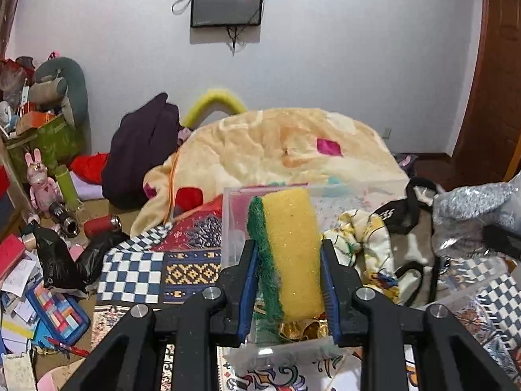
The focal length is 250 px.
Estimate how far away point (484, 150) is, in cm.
161.4
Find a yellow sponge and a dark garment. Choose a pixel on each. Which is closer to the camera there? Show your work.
Yellow sponge: at (290, 216), depth ≈ 11.8 cm
Dark garment: at (144, 139), depth ≈ 66.6 cm
Comparison: 11.8 < 66.6
Closer: yellow sponge
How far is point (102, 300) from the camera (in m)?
0.185
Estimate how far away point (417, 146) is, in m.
1.993
